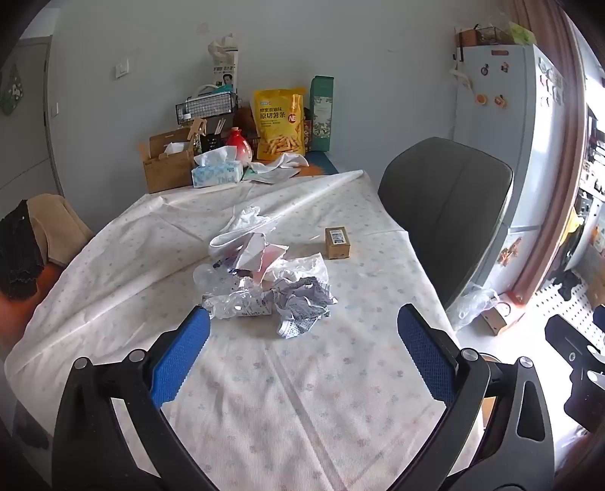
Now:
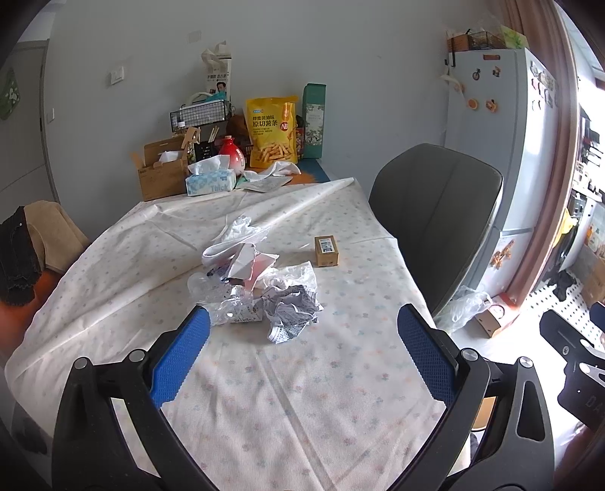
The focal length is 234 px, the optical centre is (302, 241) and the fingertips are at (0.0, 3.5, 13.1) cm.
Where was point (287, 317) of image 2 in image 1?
[299, 310]
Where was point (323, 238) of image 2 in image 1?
[334, 229]
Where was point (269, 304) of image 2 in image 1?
[279, 297]
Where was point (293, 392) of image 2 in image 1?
[305, 390]
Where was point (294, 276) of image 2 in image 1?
[305, 268]
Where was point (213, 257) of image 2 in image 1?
[220, 247]
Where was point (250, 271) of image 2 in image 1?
[259, 262]
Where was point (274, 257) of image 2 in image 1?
[284, 248]
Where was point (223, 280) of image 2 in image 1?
[231, 271]
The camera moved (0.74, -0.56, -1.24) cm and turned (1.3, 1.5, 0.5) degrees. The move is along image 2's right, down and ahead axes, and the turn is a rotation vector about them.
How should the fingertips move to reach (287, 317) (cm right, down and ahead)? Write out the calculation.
Match in image 1: (299, 310)
Lens distortion: small
With the camera's turn undone = (299, 310) rotated by (-1.3, -1.5, -0.5) degrees = (293, 316)
Disparity in x = 293 − 287 = 6 px, too small to triangulate
Depth by eye ≈ 24.0 cm
Right of the camera ≈ -1.5 cm
Down from the camera ≈ 8.0 cm
Offset = (right, down, depth) − fingertips = (-1.5, 8.0, 24.0) − (0.0, 3.5, 13.1) = (-1.5, 4.5, 10.9) cm
Would closing now pinch that exact spot? no
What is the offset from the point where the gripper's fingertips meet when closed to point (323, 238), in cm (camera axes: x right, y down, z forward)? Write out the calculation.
Match in image 1: (334, 229)
Lens distortion: small
With the camera's turn undone = (334, 229) rotated by (-1.3, -1.5, -0.5) degrees = (328, 234)
Disparity in x = 328 − 323 = 5 px, too small to triangulate
Depth by eye ≈ 37.7 cm
Right of the camera ≈ 3.5 cm
Down from the camera ≈ -0.6 cm
Offset = (right, down, depth) − fingertips = (3.5, -0.6, 37.7) − (0.0, 3.5, 13.1) = (3.5, -4.1, 24.6) cm
Would closing now pinch that exact spot? no
